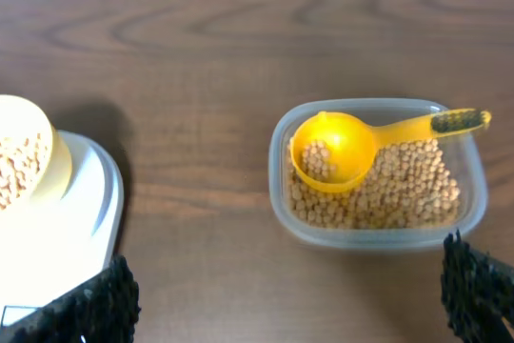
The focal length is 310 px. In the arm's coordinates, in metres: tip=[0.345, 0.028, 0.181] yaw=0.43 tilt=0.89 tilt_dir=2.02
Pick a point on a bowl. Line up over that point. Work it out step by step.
Bowl: pixel (15, 156)
Where the gripper would land: (284, 308)
Gap right in the picture ≈ -0.235 m
Gap up in the picture ≈ 0.118 m
Picture right, in the arm's axes = (cos(yaw), sin(yaw)) = (cos(0.43), sin(0.43)) = (0.909, 0.417)
Picture up, in the arm's axes = (-sin(yaw), cos(yaw)) = (-0.417, 0.909)
Move = gap right × picture right + gap up × picture up = -0.235 × (0.909, 0.417) + 0.118 × (-0.417, 0.909) = (-0.263, 0.009) m
Target = tip + move = (0.345, 0.028) + (-0.263, 0.009) = (0.082, 0.037) m
Length of the move = √((-0.263)² + 0.009²) = 0.263 m
Already lined up (within 0.02 m)? 0.263 ≥ 0.02, so no
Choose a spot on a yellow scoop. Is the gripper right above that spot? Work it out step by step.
Yellow scoop: pixel (333, 151)
Where the gripper would land: (284, 308)
Gap right in the picture ≈ 0.043 m
Gap up in the picture ≈ 0.118 m
Picture right, in the arm's axes = (cos(yaw), sin(yaw)) = (cos(0.43), sin(0.43)) = (0.909, 0.417)
Picture up, in the arm's axes = (-sin(yaw), cos(yaw)) = (-0.417, 0.909)
Move = gap right × picture right + gap up × picture up = 0.043 × (0.909, 0.417) + 0.118 × (-0.417, 0.909) = (-0.010, 0.125) m
Target = tip + move = (0.345, 0.028) + (-0.010, 0.125) = (0.335, 0.153) m
Length of the move = √((-0.010)² + 0.125²) = 0.125 m
Lined up (within 0.02 m)? 0.125 ≥ 0.02, so no
